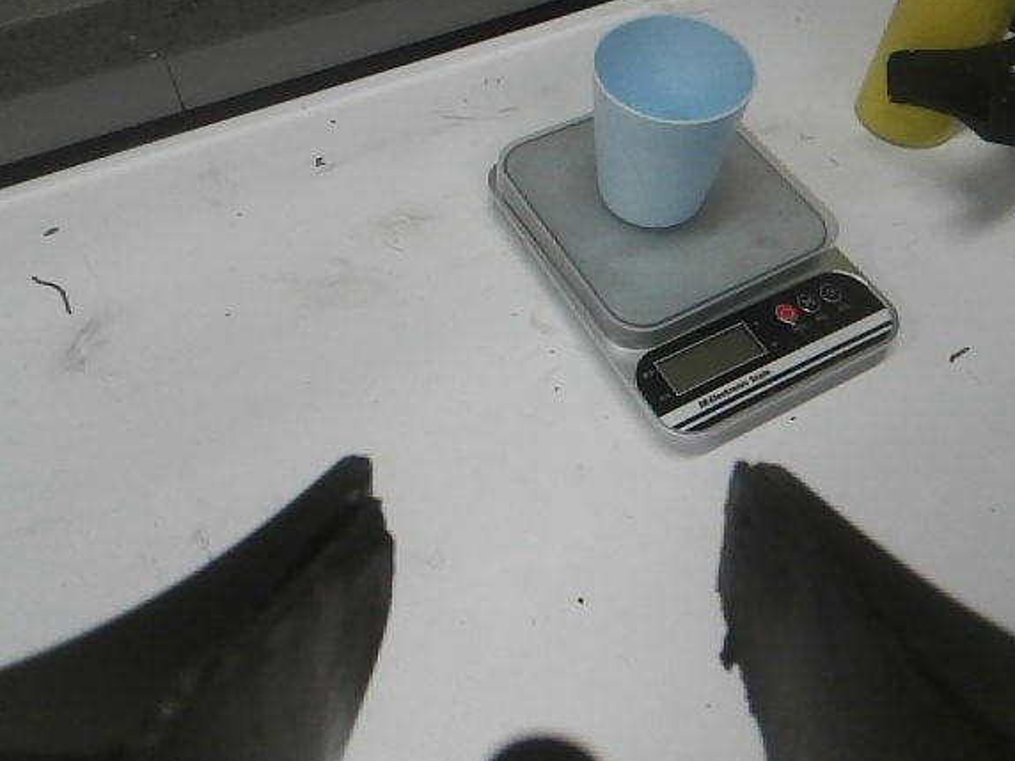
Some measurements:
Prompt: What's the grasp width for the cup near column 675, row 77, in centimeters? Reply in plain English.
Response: For the cup near column 675, row 77, the width is 6.5 centimeters.

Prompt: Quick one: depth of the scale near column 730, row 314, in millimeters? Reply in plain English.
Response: In camera coordinates, the scale near column 730, row 314 has a depth of 436 millimeters.

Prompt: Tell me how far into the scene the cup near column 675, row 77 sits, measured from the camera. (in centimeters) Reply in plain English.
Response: The cup near column 675, row 77 appears at a camera distance of 43.5 centimeters.

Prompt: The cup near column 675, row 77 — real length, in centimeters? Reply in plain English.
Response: In real life, the cup near column 675, row 77 is about 9.9 centimeters long.

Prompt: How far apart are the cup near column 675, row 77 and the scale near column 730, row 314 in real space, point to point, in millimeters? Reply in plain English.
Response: From the cup near column 675, row 77 to the scale near column 730, row 314 it is 122 millimeters.

